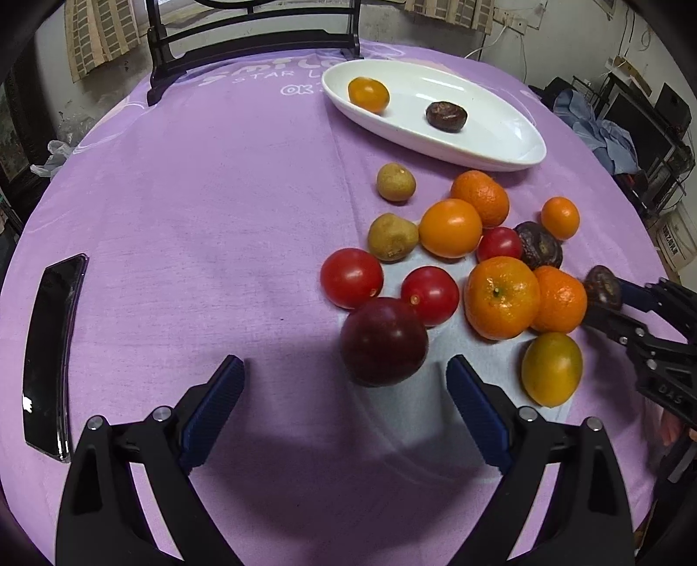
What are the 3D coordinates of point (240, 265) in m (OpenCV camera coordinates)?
(-0.060, -0.012, 0.146)

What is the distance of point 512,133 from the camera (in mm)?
244

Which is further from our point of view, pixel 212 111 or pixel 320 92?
pixel 320 92

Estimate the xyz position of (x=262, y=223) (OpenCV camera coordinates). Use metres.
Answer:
(-0.052, -0.040, 0.160)

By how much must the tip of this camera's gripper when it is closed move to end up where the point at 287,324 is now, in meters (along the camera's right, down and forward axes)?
(-0.029, -0.016, 0.002)

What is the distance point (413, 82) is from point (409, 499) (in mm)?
428

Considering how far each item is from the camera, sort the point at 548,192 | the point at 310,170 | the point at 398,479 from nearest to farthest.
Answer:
the point at 398,479 → the point at 310,170 → the point at 548,192

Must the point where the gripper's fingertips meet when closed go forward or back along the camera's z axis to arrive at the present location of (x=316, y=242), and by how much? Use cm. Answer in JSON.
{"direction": "forward", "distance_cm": 2.6}

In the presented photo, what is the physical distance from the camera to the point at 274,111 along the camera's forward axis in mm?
228

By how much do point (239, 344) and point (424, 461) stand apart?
0.355 feet

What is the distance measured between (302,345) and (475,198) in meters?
0.136

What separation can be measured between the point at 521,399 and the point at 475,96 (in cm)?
38.0

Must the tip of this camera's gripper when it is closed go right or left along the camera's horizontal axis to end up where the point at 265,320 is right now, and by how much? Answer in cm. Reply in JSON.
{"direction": "left", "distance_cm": 4.1}

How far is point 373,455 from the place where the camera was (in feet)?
0.344

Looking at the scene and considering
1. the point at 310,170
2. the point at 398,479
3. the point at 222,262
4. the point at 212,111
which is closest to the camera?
the point at 398,479

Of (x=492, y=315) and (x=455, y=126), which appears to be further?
(x=455, y=126)

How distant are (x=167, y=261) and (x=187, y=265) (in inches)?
0.71

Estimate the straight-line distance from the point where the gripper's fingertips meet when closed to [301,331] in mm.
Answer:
24

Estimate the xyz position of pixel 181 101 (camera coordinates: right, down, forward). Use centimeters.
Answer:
(-22.7, -25.7, 25.3)

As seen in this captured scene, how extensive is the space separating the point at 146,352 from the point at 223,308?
0.056 m

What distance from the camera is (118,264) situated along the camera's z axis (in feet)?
0.458

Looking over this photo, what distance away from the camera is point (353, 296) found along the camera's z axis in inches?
4.83

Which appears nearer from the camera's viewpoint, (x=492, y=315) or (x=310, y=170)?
(x=492, y=315)

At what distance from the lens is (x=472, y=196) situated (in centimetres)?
15.0

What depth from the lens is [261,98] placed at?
0.802ft

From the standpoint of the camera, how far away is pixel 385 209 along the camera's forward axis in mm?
172

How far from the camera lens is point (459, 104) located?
0.897 feet
